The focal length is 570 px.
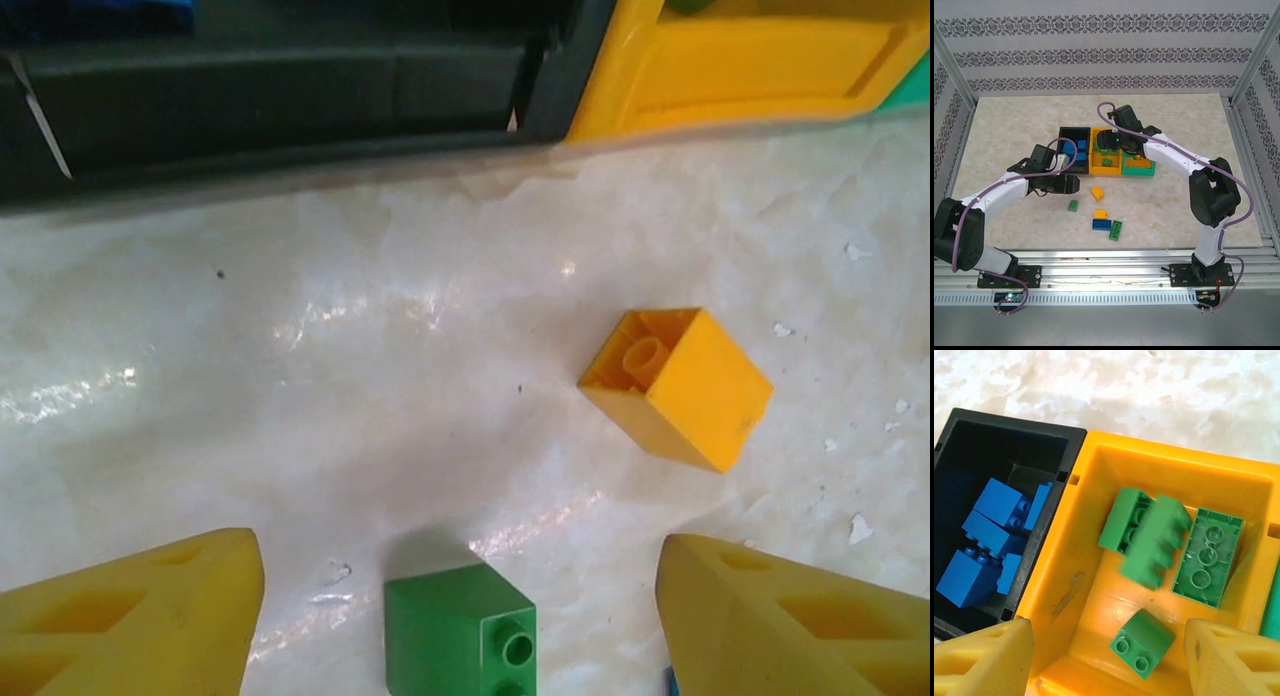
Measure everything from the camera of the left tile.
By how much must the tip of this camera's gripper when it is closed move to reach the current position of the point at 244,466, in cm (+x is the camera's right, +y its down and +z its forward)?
(-5.3, -0.6, 4.9)

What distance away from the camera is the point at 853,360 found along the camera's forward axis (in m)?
0.232

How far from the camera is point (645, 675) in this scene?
19.5cm

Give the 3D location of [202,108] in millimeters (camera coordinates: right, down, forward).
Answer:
(-45, -44, 101)

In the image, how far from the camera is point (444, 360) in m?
0.162

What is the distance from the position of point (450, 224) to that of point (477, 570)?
10.0 cm

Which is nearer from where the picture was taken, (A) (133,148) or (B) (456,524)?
(A) (133,148)

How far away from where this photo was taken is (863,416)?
23.6cm

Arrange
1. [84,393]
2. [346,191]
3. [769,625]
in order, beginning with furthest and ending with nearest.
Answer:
[346,191], [84,393], [769,625]

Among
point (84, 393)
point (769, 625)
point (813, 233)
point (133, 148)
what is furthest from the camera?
point (813, 233)

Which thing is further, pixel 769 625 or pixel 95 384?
pixel 95 384

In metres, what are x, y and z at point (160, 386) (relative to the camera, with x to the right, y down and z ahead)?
(-0.070, 0.008, 0.134)

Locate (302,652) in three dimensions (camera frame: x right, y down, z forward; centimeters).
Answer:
(-4.0, 7.9, 14.9)

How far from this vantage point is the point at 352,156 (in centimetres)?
11.8

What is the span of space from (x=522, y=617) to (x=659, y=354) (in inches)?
3.11

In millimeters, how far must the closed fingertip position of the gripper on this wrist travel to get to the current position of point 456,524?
73

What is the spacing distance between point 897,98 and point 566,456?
6.16 inches

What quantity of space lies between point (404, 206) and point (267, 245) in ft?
0.124

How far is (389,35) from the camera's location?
108 millimetres

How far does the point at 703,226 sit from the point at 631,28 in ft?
0.318

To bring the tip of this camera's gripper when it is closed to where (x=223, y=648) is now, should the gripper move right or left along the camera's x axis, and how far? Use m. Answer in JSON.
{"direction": "left", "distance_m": 0.034}

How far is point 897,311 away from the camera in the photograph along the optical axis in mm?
242

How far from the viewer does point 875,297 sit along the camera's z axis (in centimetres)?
23.6

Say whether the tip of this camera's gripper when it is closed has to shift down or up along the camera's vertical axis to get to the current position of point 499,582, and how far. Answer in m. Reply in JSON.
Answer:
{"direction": "down", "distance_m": 0.029}

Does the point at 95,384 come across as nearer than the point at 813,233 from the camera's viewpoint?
Yes

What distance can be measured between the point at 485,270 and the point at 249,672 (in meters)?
0.124

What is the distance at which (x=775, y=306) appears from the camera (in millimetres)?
213
